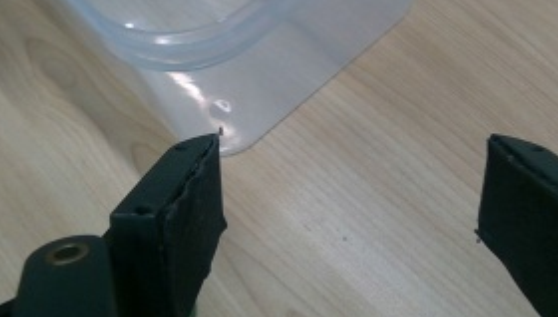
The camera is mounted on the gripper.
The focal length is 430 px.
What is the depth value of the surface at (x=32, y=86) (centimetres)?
24.9 cm, roughly.
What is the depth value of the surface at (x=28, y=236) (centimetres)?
21.7 cm, roughly.
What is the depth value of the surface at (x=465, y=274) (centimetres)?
20.2 cm, roughly.
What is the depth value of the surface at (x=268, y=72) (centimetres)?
24.7 cm, roughly.
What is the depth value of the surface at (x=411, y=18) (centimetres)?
26.1 cm, roughly.
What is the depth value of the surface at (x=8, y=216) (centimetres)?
22.1 cm, roughly.
